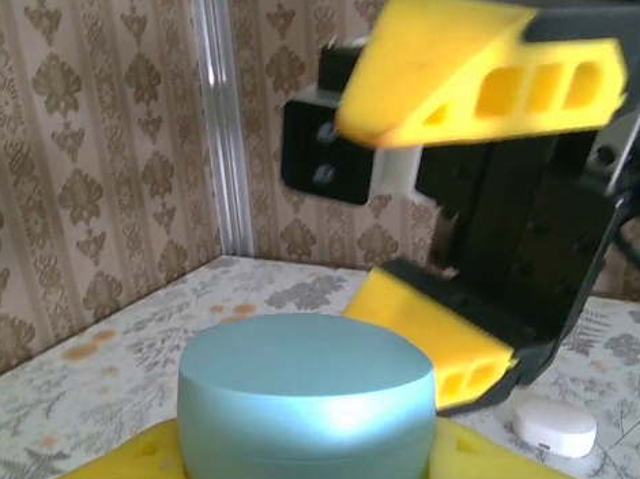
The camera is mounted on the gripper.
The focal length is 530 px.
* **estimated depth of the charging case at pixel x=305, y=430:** 6.2 centimetres.
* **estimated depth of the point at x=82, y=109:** 65.5 centimetres.
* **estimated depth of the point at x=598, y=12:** 10.8 centimetres.
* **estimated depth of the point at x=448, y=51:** 10.5 centimetres.
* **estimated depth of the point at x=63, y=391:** 52.1 centimetres.
